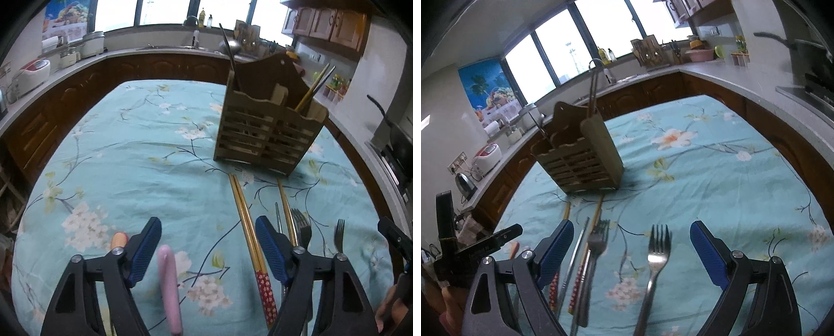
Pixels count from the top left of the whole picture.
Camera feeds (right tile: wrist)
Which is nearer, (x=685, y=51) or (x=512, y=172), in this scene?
(x=512, y=172)

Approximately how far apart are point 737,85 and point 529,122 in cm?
210.4

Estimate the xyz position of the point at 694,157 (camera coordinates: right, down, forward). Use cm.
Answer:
(12.2, -3.9, 28.7)

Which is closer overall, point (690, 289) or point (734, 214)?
point (690, 289)

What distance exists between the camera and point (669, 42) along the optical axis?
47.79 inches

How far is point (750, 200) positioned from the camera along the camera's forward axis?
175mm

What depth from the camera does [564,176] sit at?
31.0 centimetres

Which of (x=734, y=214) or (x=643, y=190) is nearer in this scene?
(x=734, y=214)

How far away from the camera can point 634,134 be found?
1.462 ft

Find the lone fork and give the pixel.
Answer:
[657,261]

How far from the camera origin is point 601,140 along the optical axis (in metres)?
0.269

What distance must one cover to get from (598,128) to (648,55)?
157.9 centimetres

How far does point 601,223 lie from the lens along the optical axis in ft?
0.824

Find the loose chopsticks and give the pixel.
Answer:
(578, 274)

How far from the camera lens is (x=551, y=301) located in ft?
0.524

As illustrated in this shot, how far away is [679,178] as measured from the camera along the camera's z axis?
0.263 meters

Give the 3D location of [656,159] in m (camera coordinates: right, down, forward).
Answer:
(0.053, -0.035, 0.323)

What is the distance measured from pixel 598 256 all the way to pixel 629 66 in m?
1.925

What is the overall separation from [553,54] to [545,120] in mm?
1056
